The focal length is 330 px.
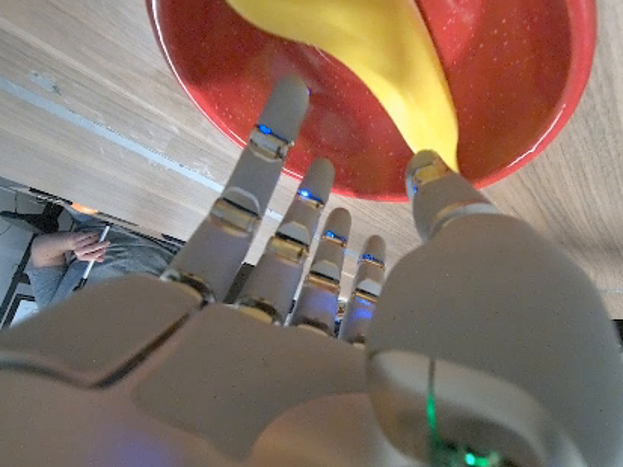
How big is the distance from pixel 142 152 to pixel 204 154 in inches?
2.62

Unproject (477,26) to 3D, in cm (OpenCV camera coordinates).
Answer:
(7.8, -9.0, 14.9)

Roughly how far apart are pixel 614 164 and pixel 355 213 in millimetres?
236

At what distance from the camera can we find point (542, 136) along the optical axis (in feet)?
0.436

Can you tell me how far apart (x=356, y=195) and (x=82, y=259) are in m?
1.358

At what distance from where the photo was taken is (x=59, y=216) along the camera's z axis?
5.034 feet

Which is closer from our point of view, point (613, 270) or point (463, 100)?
point (463, 100)

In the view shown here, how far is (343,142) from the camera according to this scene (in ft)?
0.692

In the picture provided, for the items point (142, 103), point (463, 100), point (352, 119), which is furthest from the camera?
point (142, 103)

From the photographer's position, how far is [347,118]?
8.08 inches

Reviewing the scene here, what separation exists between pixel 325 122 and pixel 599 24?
0.144 metres

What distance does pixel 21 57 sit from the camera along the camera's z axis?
0.265 metres

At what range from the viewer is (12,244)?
6.102ft

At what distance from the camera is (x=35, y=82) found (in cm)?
28.8

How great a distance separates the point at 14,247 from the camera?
1.859 m

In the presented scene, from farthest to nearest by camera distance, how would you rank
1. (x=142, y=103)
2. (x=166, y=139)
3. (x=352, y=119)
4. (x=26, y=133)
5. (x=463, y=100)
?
(x=26, y=133), (x=166, y=139), (x=142, y=103), (x=352, y=119), (x=463, y=100)

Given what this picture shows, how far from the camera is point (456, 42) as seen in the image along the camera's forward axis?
160 mm

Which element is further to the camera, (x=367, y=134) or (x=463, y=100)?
(x=367, y=134)

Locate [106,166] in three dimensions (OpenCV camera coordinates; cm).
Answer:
(-21.0, -6.4, 40.3)

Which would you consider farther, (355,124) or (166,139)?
(166,139)

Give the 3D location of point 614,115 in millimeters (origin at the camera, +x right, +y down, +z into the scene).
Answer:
(178, -65, 171)

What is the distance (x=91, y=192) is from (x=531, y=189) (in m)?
0.511

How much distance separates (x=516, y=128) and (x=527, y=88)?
1.7 centimetres
